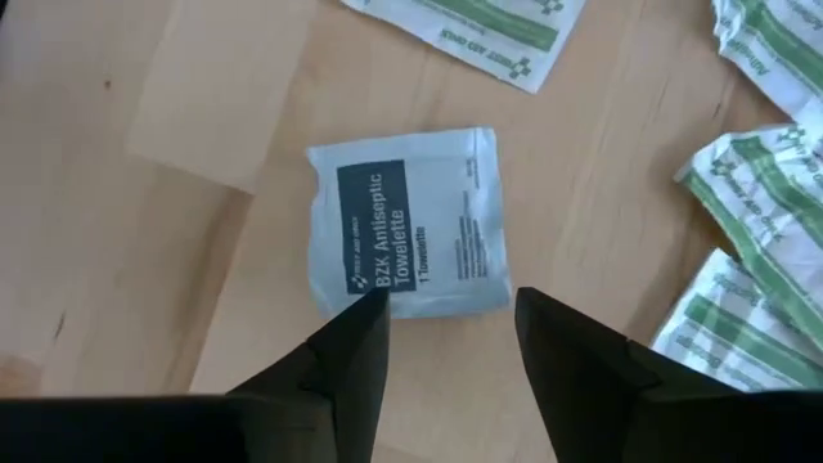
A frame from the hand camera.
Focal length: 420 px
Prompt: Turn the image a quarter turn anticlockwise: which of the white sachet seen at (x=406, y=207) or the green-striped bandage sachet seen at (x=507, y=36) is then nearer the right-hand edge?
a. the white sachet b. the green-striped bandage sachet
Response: a. the white sachet

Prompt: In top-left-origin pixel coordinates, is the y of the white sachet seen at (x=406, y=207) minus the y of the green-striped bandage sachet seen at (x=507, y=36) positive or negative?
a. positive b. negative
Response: a. positive

